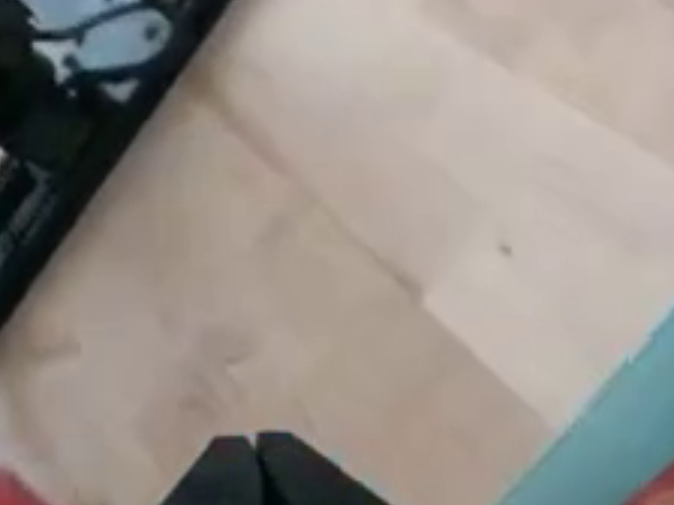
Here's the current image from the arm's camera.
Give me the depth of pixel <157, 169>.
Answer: 51.7 cm.
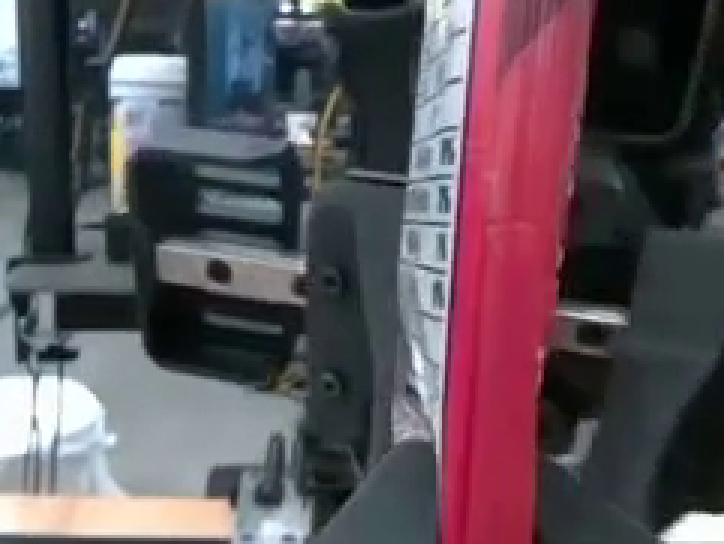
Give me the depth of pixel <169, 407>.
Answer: 340.5 cm.
